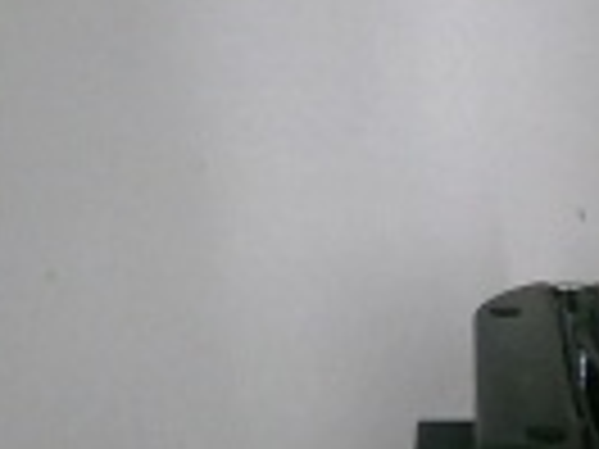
> Give an estimate of the distance between the point at [88, 346] and the point at [524, 387]. Use inches.
2.6 inches
> Straight-line distance, the point at [483, 287] to the point at [528, 260] (inches)?
0.3 inches
> Checking: how far is the point at [528, 260] from my camera right now (inches)?
4.8 inches
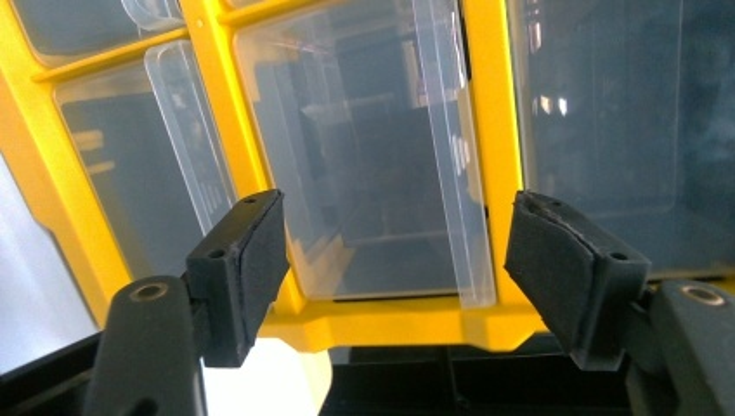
> Give an estimate of the distance between the point at [455, 219] and the point at [663, 165]. Use inches.
2.9 inches
> Straight-line distance, the point at [394, 366] to the point at [368, 97] (inches)?
44.7 inches
> Checking: how far is the point at [394, 366] from my camera right now (inches)?
44.7 inches
